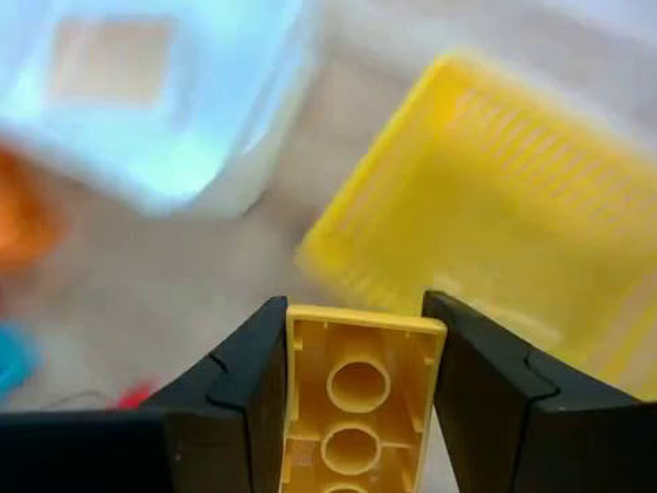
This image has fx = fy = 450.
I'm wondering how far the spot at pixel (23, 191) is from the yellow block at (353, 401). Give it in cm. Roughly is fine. 26 centimeters
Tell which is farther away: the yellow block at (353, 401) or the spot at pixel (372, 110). The spot at pixel (372, 110)
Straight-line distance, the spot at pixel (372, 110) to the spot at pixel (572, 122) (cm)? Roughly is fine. 11 centimeters
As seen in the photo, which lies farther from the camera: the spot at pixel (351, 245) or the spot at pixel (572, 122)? The spot at pixel (351, 245)
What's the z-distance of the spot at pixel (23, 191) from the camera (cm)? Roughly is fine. 26 centimeters
